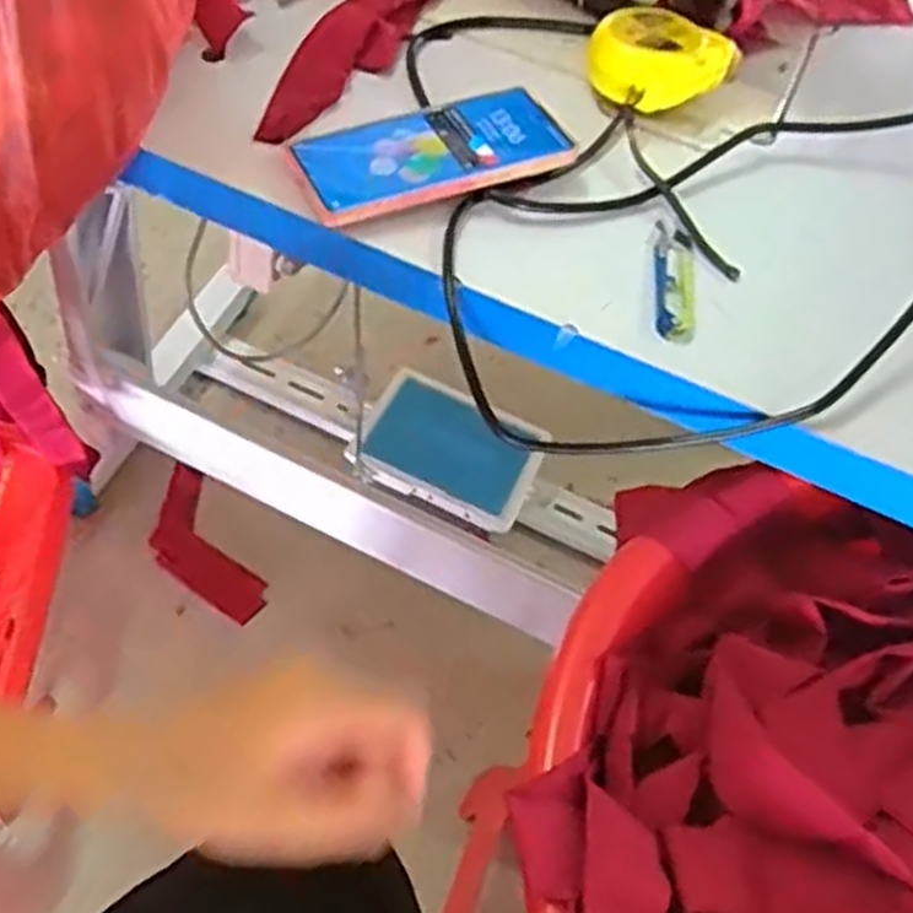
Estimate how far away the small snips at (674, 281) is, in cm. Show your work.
Opposite edges: (668, 221), (670, 342)
Physical span: about 7.0 cm
Span in the image = sqrt((670 - 668)^2 + (342 - 221)^2) = 121 px
Focal length: about 960 px
Depth = focal length * physical span / span in the image = 960 * 7.0 / 121 = 55.5 cm
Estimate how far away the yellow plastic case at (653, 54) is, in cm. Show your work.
Opposite edges: (585, 56), (741, 56)
Physical span: about 10.3 cm
Span in the image = 741 - 585 = 156 px
Depth = focal length * physical span / span in the image = 960 * 10.3 / 156 = 63.4 cm
